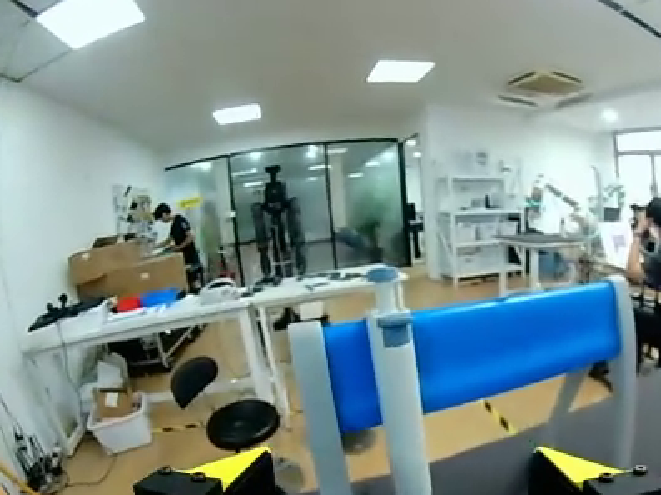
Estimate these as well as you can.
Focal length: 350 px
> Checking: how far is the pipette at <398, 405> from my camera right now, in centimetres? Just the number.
18.4
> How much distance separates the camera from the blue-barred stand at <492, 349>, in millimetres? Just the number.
221
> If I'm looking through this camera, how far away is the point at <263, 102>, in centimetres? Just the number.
421.2
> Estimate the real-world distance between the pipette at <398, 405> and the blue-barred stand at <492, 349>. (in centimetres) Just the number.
8.5
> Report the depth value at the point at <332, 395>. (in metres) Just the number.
0.202
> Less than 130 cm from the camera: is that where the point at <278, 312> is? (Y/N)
N
